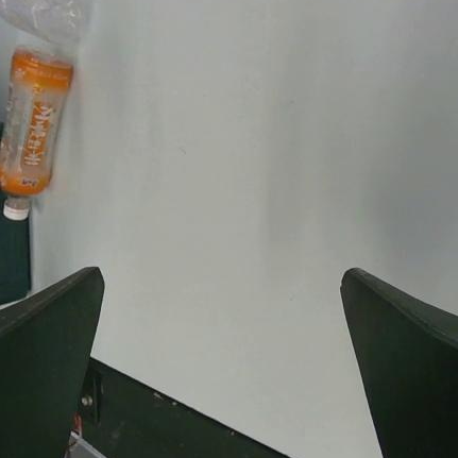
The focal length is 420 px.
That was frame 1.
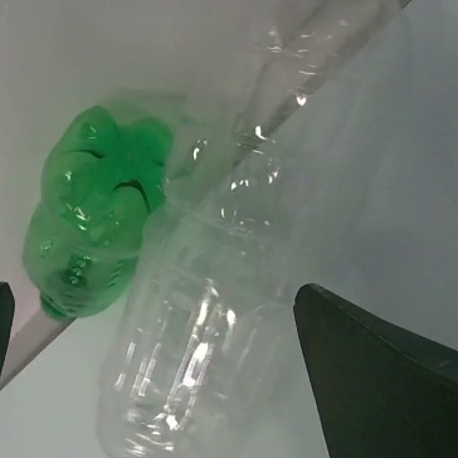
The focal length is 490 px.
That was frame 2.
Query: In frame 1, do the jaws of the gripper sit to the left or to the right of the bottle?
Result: right
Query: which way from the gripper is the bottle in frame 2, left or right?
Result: left
